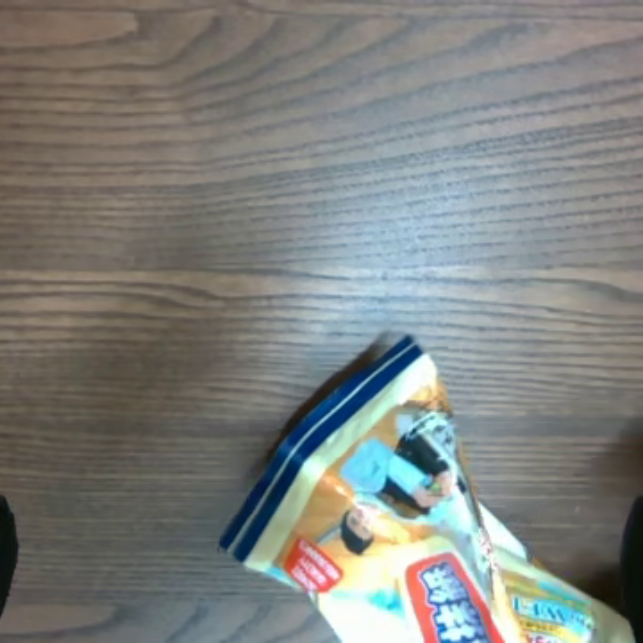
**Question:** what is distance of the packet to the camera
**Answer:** around 252 mm

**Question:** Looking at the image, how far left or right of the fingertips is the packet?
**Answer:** 25 mm right

